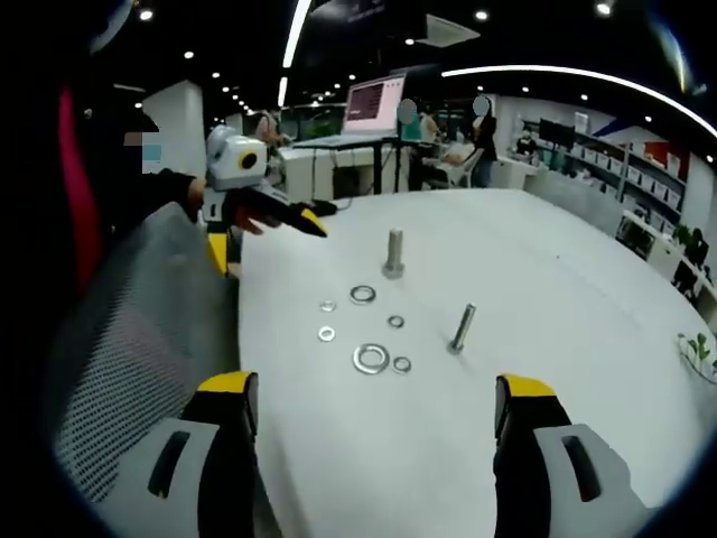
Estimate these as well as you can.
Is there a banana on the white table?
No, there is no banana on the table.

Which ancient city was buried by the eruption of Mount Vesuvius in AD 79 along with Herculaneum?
Pompeii

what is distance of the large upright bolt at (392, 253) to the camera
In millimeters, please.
321 millimeters

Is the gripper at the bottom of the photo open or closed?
The gripper is open.

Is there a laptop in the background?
Yes, there is.

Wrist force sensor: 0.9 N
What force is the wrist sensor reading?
0.9 N

